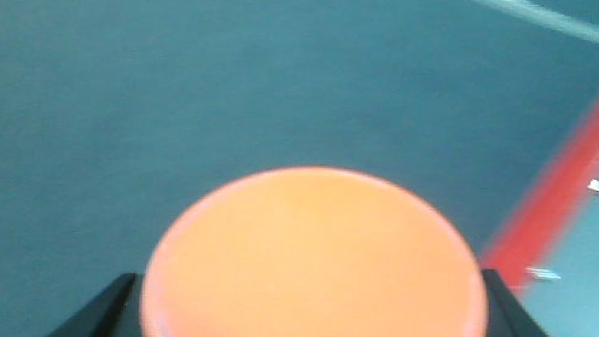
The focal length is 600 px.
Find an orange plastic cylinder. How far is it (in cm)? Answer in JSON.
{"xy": [313, 289], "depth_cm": 8.2}
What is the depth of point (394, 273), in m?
0.09
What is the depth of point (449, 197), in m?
0.46
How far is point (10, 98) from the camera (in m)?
0.53
